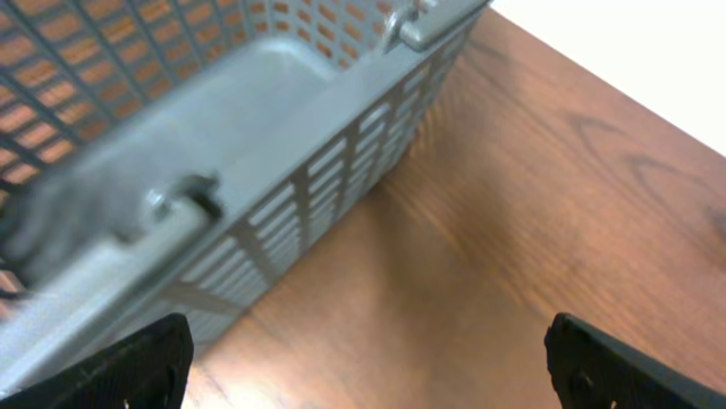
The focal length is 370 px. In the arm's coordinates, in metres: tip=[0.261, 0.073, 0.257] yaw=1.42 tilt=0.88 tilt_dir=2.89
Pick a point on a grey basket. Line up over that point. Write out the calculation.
Grey basket: pixel (288, 142)
Where the gripper would land: (328, 360)
Gap right in the picture: about -0.023 m
Gap up in the picture: about 0.054 m
Picture right, in the arm's axes = (cos(yaw), sin(yaw)) = (cos(1.42), sin(1.42)) = (0.150, 0.989)
Picture up, in the arm's axes = (-sin(yaw), cos(yaw)) = (-0.989, 0.150)
Move = gap right * picture right + gap up * picture up = -0.023 * (0.150, 0.989) + 0.054 * (-0.989, 0.150) = (-0.057, -0.015) m
Goal = tip + move = (0.261, 0.073) + (-0.057, -0.015) = (0.204, 0.058) m
Length of the move = sqrt((-0.057)^2 + (-0.015)^2) = 0.059 m
Lined up before the move (within 0.02 m)? 0.059 >= 0.02, so no
